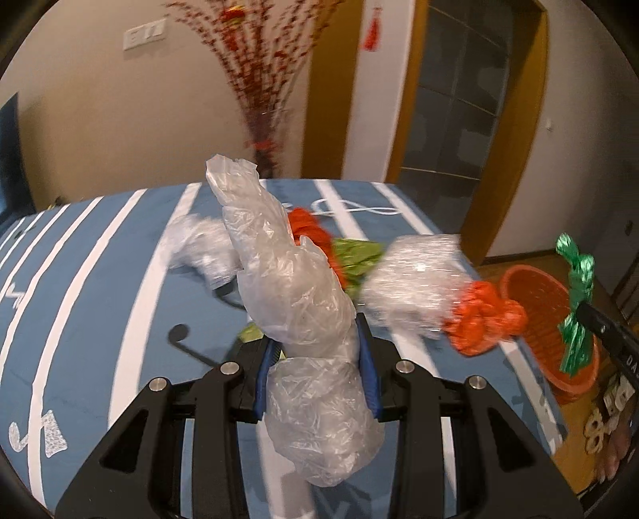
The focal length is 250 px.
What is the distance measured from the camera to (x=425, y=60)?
0.882 m

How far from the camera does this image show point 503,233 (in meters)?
1.471

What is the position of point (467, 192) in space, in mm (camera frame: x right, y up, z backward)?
(1086, 490, -1516)

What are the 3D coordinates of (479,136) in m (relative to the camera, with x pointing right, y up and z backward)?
(1.071, 0.817, -1.232)

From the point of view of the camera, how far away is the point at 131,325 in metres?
0.186

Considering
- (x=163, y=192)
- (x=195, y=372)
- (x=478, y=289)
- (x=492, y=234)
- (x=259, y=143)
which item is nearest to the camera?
(x=195, y=372)

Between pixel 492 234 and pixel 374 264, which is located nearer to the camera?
pixel 374 264

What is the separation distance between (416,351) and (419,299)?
5.0 centimetres

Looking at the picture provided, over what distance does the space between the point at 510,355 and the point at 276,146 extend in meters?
0.602

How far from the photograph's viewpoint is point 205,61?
55.1cm

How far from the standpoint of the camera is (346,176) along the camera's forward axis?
3.136 feet

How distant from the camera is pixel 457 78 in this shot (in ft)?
3.136

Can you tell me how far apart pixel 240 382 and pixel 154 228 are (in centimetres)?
34.1

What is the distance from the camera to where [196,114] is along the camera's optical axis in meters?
0.670

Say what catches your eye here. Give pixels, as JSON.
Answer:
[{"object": "crumpled clear plastic bag", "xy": [296, 304]}]

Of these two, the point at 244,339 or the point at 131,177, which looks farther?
the point at 131,177

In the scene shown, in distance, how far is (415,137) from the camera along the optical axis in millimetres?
1194

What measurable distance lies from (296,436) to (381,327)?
168mm
